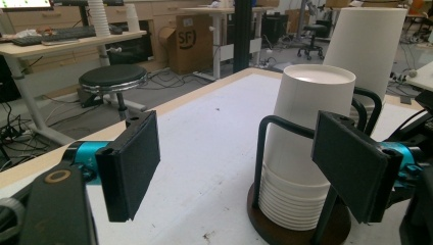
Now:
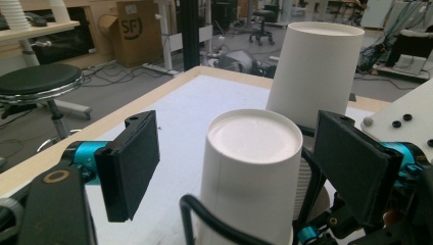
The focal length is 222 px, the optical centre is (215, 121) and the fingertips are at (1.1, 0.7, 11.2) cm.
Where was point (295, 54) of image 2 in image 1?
[345, 30]
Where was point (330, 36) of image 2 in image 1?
[378, 11]
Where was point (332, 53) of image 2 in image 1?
[376, 27]
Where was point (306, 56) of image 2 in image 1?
[355, 30]
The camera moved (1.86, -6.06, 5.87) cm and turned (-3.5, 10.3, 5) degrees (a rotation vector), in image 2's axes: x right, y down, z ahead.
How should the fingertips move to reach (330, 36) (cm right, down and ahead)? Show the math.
Same point in image 1: (378, 11)
Lens distortion: small
Corrected for the turn = (378, 11) rotated by (3.5, -10.3, -5) degrees = (318, -5)
Shift in y = -5 - 36 = -41 px
Pixels from centre = -5 - 121 = -126 px
Depth = (focal length × move down - pixels from centre × move ahead) / shift = (222 × (-6.06) - (-126) × 5.87) / (-41) = (-1345.32 - (-739.62)) / (-41) = -605.7 / (-41) = 14.8 cm
Right of the camera = (x - centre x) × depth / focal length = (330 - 215) × 14.8 / 222 = 7.7 cm
Down from the camera = (y - centre y) × depth / focal length = (36 - 121) × 14.8 / 222 = -5.7 cm
Offset = (right, down, depth) - fingertips = (7.7, -5.7, 14.8) - (1.1, 0.7, 11.2) = (6.6, -6.4, 3.6) cm
Would closing now pinch that exact spot? no
